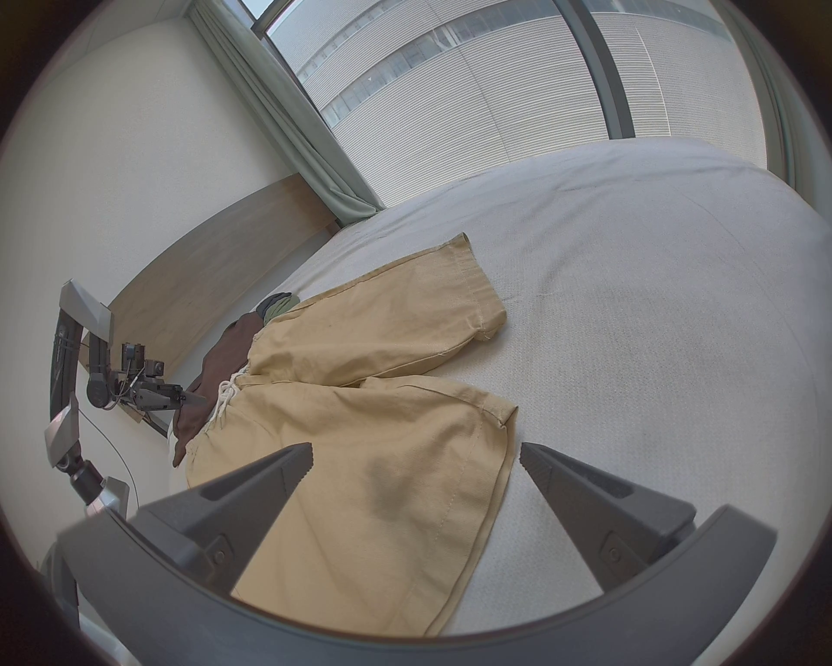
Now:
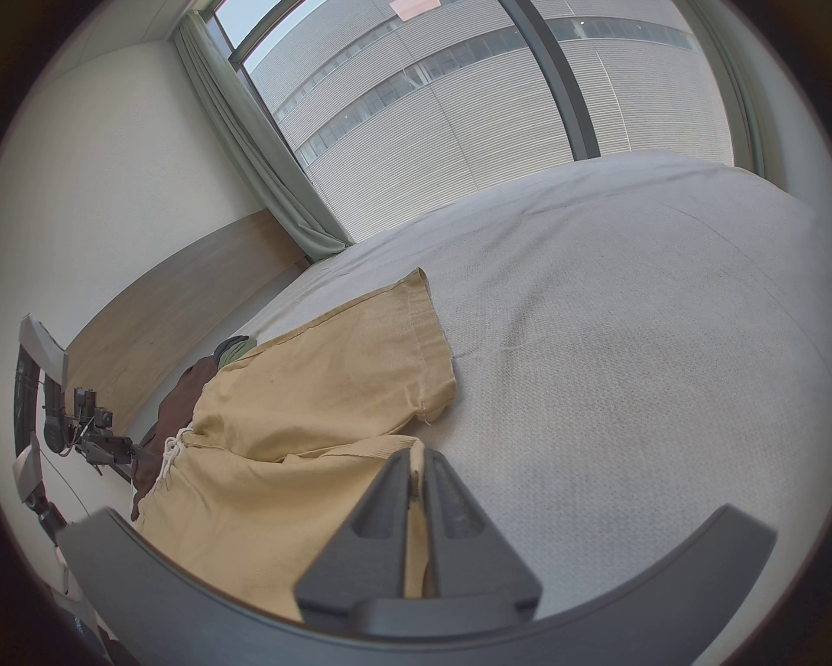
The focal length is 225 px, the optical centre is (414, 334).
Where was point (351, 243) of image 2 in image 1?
[382, 208]
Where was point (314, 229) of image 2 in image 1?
[345, 193]
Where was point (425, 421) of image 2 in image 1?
[485, 337]
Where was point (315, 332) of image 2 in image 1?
[368, 285]
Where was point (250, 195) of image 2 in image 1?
[280, 161]
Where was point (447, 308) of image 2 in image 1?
[491, 266]
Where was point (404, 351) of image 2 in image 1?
[460, 295]
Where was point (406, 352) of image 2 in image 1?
[463, 295]
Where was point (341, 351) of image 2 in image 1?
[401, 297]
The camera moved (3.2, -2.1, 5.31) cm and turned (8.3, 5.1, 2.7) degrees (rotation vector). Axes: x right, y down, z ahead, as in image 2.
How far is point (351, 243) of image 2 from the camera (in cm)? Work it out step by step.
Same point in image 1: (382, 208)
Lens distortion: too large to triangulate
Depth by eye ≈ 121.3 cm
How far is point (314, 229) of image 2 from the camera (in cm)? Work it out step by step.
Same point in image 1: (345, 193)
Lens distortion: too large to triangulate
Depth by eye ≈ 112.5 cm
